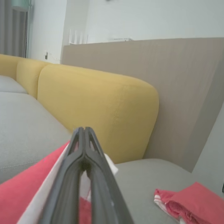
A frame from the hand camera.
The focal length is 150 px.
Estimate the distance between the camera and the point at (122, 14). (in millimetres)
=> roughly 1398mm
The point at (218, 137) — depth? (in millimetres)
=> roughly 883mm
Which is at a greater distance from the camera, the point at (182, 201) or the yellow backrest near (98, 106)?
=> the yellow backrest near (98, 106)
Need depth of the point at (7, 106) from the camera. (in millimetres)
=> roughly 869mm
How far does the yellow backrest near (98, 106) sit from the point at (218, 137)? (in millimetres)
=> roughly 656mm
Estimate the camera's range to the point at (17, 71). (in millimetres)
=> roughly 2118mm
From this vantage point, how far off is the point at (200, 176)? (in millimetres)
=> roughly 929mm
